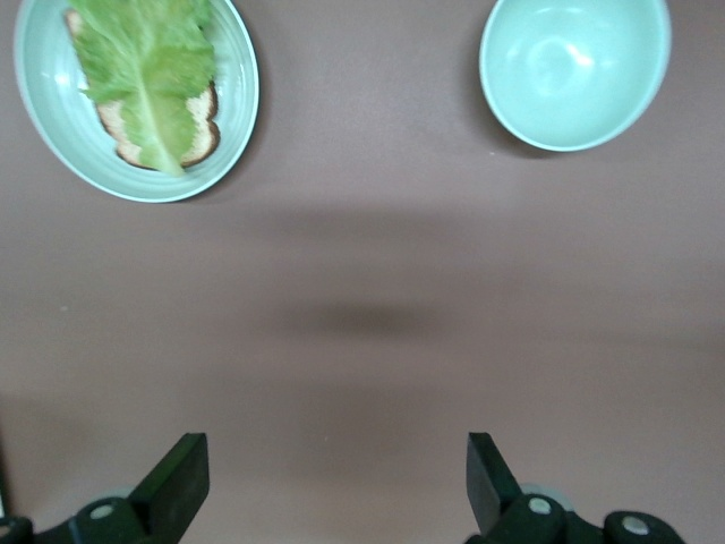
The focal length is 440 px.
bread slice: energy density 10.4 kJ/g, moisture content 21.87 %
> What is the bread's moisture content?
21.87 %
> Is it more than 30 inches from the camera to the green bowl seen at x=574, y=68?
no
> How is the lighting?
The lighting is soft and somewhat dim, with a few shiny reflections on the dishes.
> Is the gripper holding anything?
No, the gripper's jaws are open and empty.
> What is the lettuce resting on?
The lettuce is on a slice of bread.
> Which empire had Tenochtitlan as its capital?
The Aztec Empire
